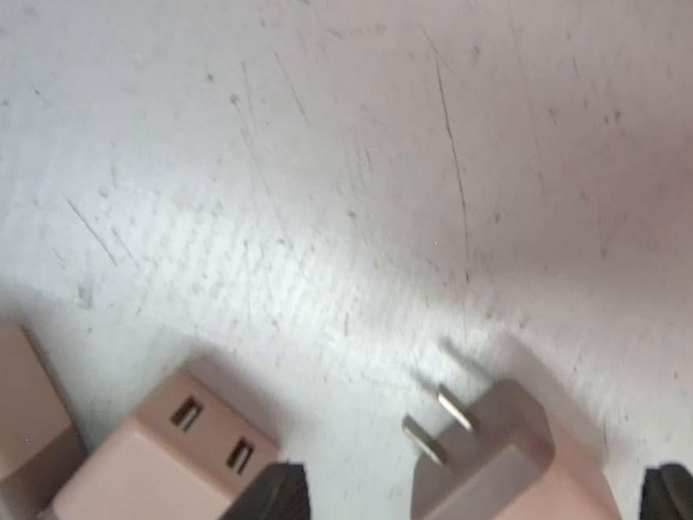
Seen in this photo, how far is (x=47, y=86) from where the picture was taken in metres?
0.158

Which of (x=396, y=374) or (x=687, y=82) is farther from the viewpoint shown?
(x=396, y=374)

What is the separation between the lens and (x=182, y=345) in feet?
0.566

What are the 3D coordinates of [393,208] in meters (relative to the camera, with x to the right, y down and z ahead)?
(0.014, -0.014, 0.148)

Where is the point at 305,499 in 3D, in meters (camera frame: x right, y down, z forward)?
(-0.006, 0.040, 0.108)

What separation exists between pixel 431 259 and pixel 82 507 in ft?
0.339

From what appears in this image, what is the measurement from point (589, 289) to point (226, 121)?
10.9 centimetres

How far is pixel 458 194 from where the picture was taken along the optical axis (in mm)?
143

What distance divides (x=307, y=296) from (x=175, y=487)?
0.052 metres

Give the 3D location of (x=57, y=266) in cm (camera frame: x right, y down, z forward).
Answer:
(-7.5, 0.0, 17.2)

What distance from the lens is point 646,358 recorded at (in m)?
0.145

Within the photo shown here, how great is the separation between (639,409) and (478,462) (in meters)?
0.056

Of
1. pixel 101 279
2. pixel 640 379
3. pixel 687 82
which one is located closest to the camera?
pixel 687 82

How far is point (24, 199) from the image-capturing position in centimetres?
16.8

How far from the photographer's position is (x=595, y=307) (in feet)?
0.472

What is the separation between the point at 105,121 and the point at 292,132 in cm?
4.8

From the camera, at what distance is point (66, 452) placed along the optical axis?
18.1 centimetres

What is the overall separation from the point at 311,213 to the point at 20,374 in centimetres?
8.7

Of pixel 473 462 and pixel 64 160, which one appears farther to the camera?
pixel 64 160

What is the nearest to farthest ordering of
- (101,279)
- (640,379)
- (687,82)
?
(687,82) → (640,379) → (101,279)

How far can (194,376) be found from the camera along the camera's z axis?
175mm

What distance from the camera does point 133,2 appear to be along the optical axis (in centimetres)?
14.7
